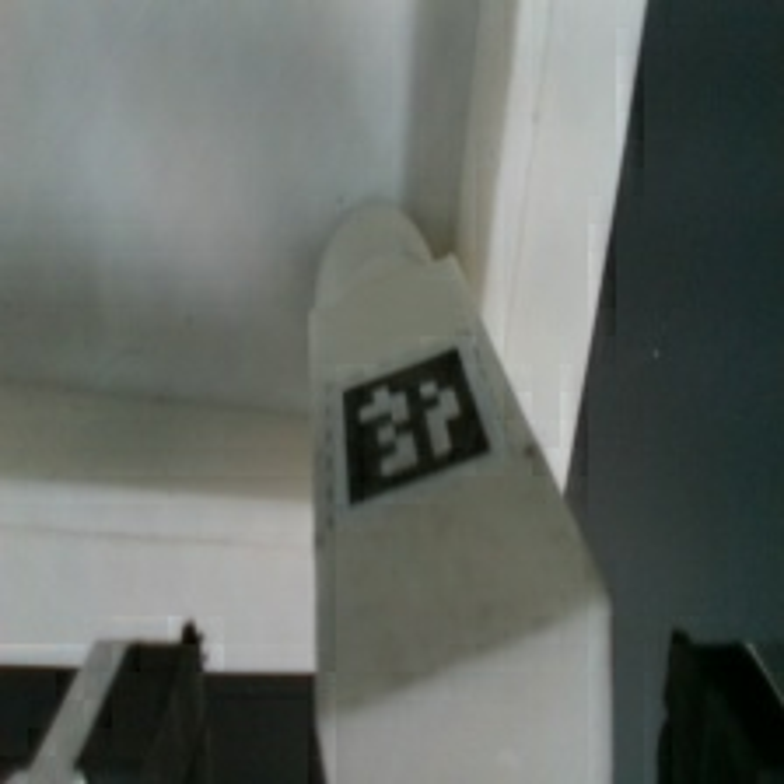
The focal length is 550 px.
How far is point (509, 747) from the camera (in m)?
0.06
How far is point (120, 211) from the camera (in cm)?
13.2
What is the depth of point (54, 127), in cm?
12.6
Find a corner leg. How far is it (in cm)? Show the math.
Location: (439, 526)
Endpoints: (315, 498), (560, 493)
Apparent size = √((560 - 315)² + (498 - 493)²) = 245 px
Actual size ≈ 3.3 cm
Depth = focal length × actual size / apparent size = 550 × 3.3 / 245 = 7.4 cm
